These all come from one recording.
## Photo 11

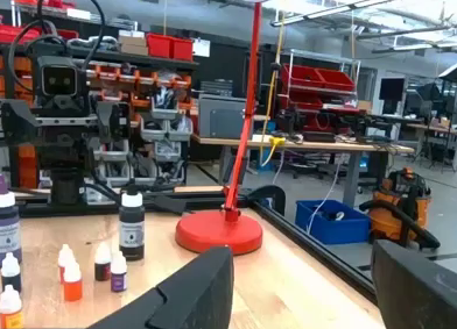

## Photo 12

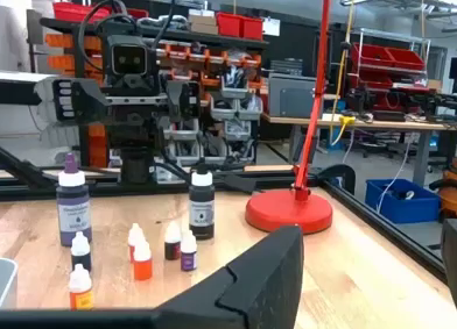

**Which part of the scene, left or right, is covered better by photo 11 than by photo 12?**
right

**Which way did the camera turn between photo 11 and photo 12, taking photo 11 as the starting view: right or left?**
left

